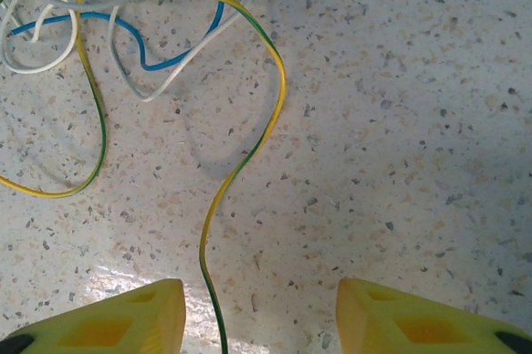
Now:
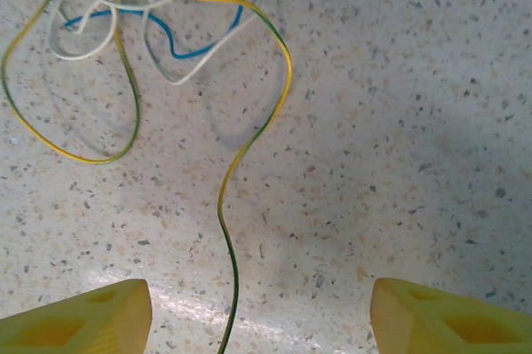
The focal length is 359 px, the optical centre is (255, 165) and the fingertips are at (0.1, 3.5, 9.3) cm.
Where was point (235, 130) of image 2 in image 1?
[220, 154]
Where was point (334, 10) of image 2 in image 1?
[337, 8]
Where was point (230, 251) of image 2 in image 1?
[213, 303]
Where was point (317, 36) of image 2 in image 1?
[316, 39]
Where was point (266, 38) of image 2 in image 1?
[256, 44]
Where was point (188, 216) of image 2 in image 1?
[165, 260]
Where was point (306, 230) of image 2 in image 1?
[308, 277]
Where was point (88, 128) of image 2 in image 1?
[48, 153]
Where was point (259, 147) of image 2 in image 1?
[249, 175]
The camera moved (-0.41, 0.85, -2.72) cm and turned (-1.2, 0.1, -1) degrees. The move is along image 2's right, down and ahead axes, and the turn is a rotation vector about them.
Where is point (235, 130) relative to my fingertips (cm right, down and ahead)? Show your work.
In image 1: (220, 154)
Lens distortion: small
Corrected for the turn = (220, 154) rotated by (1.2, -0.1, 1) degrees = (220, 146)
Parallax in y = 146 - 130 = 16 px
Pixels from centre = 146 - 165 = -19 px
Depth = (focal length * move down - pixels from centre * move ahead) / parallax = (359 * 0.85 - (-19) * (-2.72)) / 16 = (305.15 - 51.68) / 16 = 253.47 / 16 = 15.8 cm
Right of the camera = (x - centre x) * depth / focal length = (235 - 255) * 15.8 / 359 = -0.9 cm
Down from the camera = (y - centre y) * depth / focal length = (130 - 165) * 15.8 / 359 = -1.5 cm
From the fingertips = (right, down, depth) - fingertips = (-0.9, -1.5, 15.8) - (0.1, 3.5, 9.3) = (-1.0, -5.0, 6.5) cm
Between the fingers? no
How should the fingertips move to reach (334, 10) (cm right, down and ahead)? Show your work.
In image 1: (337, 8)
Lens distortion: small
Corrected for the turn = (337, 8) rotated by (1.2, -0.1, 1) degrees = (340, 0)
Parallax in y = 0 - 10 = -10 px
Pixels from centre = 0 - 165 = -165 px
Depth = (focal length * move down - pixels from centre * move ahead) / parallax = (359 * 0.85 - (-165) * (-2.72)) / (-10) = (305.15 - 448.8) / (-10) = -143.65 / (-10) = 14.4 cm
Right of the camera = (x - centre x) * depth / focal length = (334 - 255) * 14.4 / 359 = 3.2 cm
Down from the camera = (y - centre y) * depth / focal length = (10 - 165) * 14.4 / 359 = -6.2 cm
From the fingertips = (right, down, depth) - fingertips = (3.2, -6.2, 14.4) - (0.1, 3.5, 9.3) = (3.1, -9.7, 5.1) cm
Between the fingers? no
